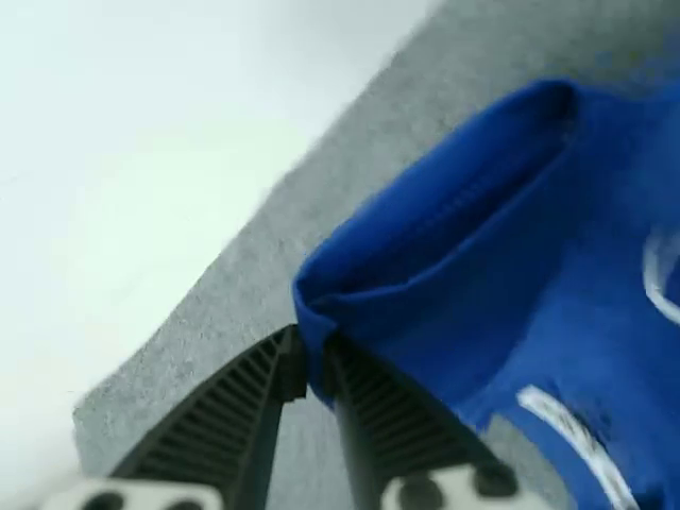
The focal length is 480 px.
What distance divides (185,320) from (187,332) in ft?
0.038

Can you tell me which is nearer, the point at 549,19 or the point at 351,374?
the point at 351,374

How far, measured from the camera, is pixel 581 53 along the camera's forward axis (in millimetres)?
275

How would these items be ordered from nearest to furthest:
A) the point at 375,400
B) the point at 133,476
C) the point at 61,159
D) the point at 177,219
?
the point at 133,476
the point at 375,400
the point at 61,159
the point at 177,219

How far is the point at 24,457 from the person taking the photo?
1.864 feet

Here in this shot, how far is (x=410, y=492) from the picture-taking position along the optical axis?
0.073m

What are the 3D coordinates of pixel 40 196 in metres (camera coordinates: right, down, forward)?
(-0.196, -0.039, 0.316)

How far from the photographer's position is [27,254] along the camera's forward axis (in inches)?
13.65

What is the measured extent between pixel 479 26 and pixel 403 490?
317 mm

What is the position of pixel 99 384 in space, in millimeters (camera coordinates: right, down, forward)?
(-257, 138, 518)

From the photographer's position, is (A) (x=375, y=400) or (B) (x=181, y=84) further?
(B) (x=181, y=84)

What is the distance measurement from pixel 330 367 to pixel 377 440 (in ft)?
0.104

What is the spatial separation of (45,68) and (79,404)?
1.323 ft

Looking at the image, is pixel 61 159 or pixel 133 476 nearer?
pixel 133 476

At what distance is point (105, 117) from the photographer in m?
0.297

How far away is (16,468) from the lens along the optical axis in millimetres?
576

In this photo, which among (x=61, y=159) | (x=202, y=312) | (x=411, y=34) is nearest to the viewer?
(x=61, y=159)

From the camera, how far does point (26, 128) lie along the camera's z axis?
279 millimetres

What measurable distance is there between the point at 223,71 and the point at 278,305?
0.575 feet

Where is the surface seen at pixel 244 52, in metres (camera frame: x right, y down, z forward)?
(-0.060, -0.131, 0.310)

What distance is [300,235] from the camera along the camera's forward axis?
0.379 metres

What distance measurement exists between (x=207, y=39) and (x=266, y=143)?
9.5 centimetres

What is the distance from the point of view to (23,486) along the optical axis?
615 mm
